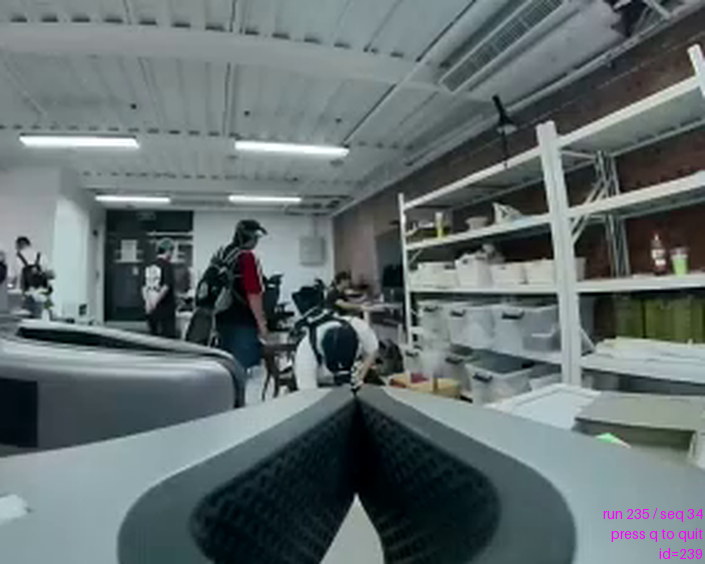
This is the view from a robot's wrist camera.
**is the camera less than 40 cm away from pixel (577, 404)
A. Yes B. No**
B

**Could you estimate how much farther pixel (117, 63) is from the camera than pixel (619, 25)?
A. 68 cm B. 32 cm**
A

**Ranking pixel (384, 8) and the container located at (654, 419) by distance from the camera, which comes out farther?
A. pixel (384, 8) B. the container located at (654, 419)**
A

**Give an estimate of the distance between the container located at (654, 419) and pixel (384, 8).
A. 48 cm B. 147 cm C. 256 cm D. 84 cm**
C

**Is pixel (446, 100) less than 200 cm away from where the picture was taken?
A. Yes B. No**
B

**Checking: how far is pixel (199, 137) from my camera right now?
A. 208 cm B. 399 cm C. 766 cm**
B

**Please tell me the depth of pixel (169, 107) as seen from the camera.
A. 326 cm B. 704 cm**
A

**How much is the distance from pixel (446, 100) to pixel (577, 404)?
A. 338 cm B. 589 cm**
A

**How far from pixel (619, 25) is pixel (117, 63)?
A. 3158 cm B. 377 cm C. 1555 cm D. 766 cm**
B

